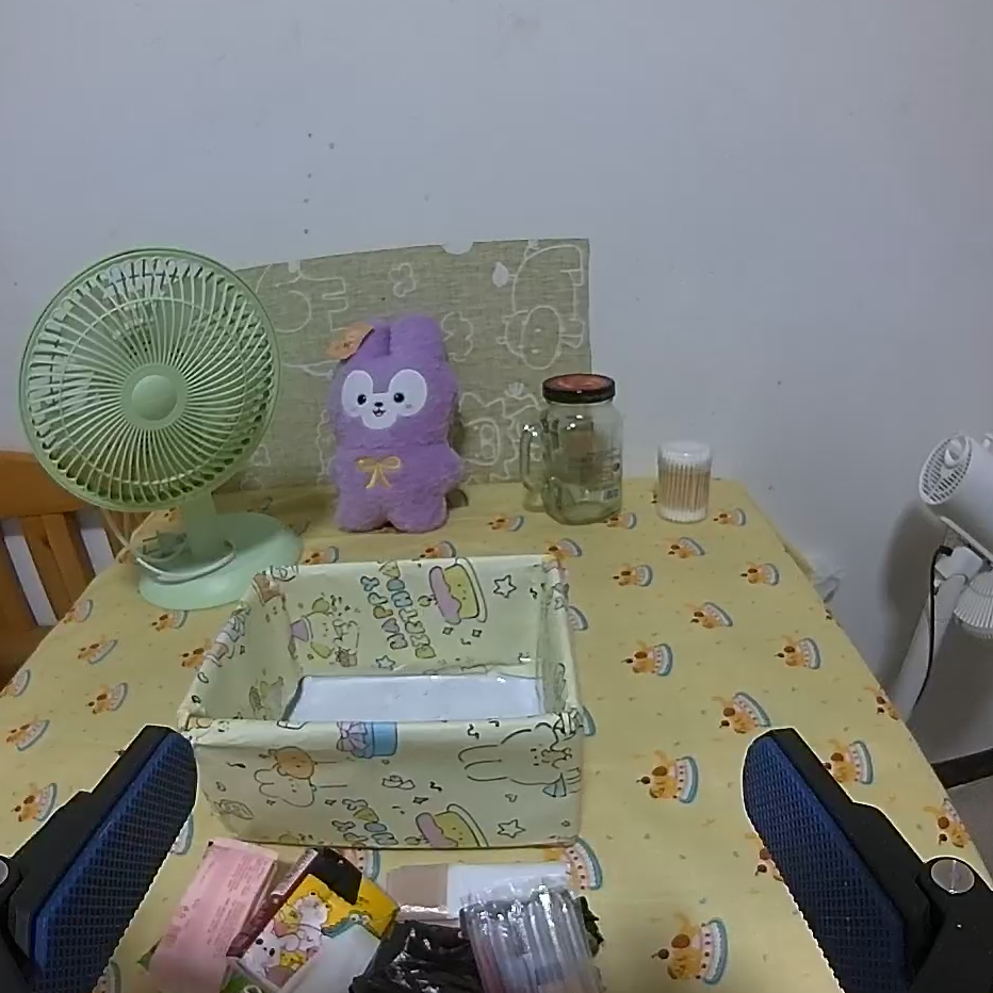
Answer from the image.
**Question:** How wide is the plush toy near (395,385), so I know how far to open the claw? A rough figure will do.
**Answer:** About 12 cm

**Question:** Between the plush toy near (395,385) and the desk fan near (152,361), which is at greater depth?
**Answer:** The plush toy

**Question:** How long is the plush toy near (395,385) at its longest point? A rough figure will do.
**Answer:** About 22 cm

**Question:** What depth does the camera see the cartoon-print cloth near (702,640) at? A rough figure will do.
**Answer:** About 47 cm

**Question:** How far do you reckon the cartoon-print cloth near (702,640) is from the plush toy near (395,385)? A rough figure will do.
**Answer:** About 38 cm

